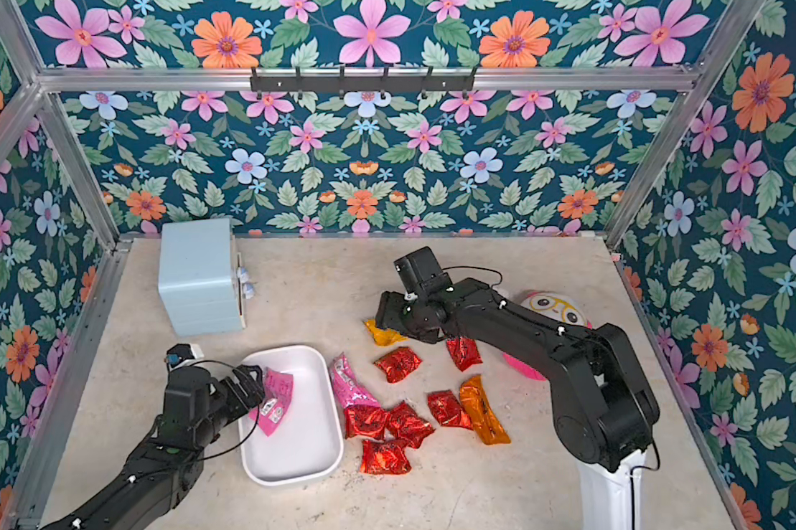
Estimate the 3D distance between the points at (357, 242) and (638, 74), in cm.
62.9
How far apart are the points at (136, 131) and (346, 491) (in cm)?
78.6
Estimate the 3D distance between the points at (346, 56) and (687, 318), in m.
0.818
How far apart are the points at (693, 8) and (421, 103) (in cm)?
46.2
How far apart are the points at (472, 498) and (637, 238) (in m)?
0.717
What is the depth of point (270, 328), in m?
1.071
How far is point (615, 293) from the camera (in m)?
1.135
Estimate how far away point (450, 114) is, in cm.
103.3
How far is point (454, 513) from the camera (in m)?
0.842
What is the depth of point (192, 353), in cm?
82.3
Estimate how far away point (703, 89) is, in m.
0.954
